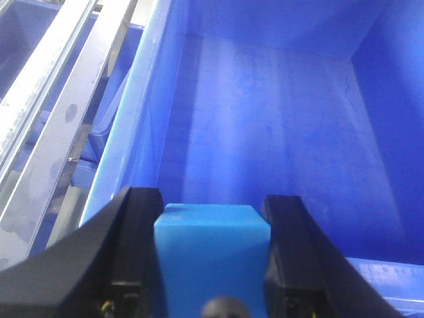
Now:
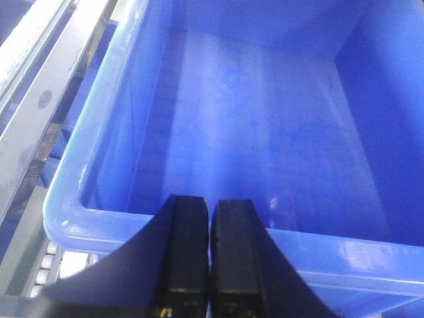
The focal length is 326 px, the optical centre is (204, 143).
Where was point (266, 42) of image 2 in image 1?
[282, 44]
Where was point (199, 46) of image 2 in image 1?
[215, 52]
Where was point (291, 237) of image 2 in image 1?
hidden
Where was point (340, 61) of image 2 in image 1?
[357, 61]
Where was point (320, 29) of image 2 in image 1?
[336, 30]
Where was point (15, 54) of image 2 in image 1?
[41, 67]
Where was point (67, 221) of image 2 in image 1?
hidden
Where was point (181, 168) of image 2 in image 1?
[199, 176]
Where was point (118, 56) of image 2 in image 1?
[138, 83]
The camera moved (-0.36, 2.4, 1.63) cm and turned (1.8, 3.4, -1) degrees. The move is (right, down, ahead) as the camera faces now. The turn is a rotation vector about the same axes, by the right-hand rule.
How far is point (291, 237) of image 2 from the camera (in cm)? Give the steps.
Match in image 1: hidden, so can't triangulate
Estimated depth ≈ 17.8 cm
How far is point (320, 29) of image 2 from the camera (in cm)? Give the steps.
Match in image 1: (336, 30)
Lens distortion: small
With the camera's turn undone = (336, 30) rotated by (-1.8, -3.4, 1) degrees = (315, 46)
Shift in y = 46 - 29 = 17 px
Pixels from centre = 46 - 143 = -97 px
Depth = (focal length * move down - pixels from centre * move ahead) / shift = (326 * 2.4 - (-97) * 1.63) / 17 = (782.4 - (-158.11)) / 17 = 940.51 / 17 = 55.3 cm
